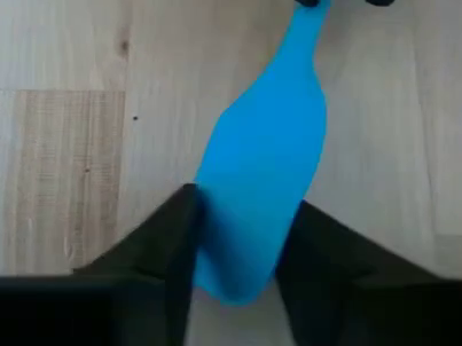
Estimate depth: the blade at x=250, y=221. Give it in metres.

0.082

